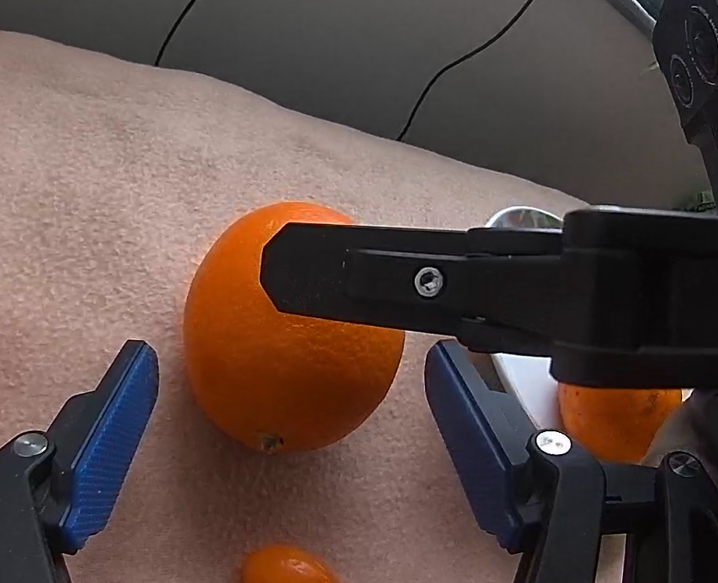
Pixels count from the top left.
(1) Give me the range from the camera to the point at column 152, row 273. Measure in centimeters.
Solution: It's 15.6 cm away.
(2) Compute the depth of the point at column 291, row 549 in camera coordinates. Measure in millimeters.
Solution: Depth: 121 mm.
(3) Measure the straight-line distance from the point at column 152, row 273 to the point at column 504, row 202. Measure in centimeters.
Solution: roughly 25.5 cm
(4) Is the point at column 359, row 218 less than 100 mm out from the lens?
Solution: No
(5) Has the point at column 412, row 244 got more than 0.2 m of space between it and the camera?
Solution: No
